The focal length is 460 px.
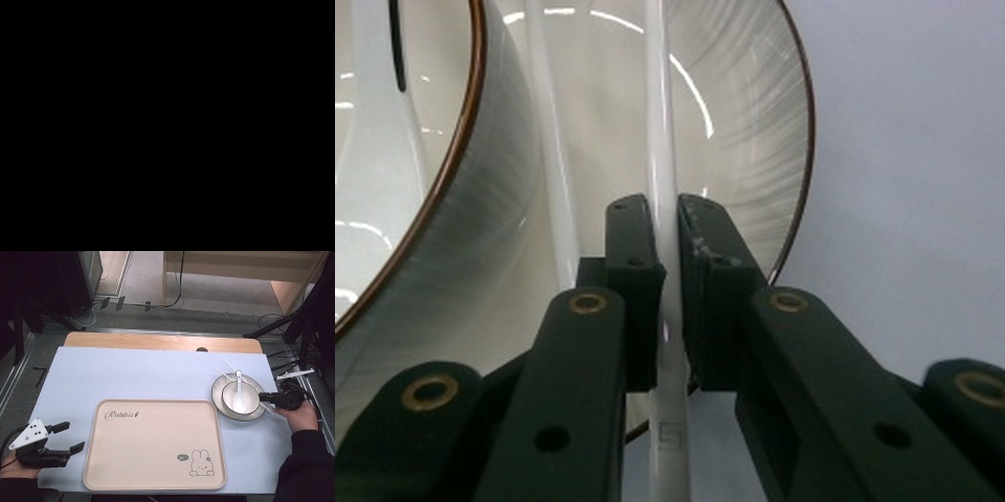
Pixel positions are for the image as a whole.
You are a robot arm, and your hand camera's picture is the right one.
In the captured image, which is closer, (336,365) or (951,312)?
(336,365)

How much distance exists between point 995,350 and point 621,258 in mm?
95

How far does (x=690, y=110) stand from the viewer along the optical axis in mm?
135

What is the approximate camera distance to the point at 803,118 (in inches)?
4.31

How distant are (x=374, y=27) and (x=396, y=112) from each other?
0.02 meters

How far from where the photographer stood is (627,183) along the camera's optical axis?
13.5 cm

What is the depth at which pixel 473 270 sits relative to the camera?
0.272 ft

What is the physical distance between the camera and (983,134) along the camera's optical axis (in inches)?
5.08

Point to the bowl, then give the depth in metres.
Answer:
(476, 239), 0.078 metres

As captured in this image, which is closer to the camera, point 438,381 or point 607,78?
point 438,381

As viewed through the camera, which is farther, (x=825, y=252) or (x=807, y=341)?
(x=825, y=252)

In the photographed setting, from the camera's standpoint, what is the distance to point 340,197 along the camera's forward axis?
0.394ft

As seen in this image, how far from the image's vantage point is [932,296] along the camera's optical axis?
0.12m

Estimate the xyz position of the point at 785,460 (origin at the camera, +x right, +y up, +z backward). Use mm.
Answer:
(17, -32, -70)

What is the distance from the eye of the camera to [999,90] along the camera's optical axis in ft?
0.43

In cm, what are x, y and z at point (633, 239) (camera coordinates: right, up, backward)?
(-0.7, 0.2, -9.1)

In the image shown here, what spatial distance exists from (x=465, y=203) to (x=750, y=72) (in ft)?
0.29

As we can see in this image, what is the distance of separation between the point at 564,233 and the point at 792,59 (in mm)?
75
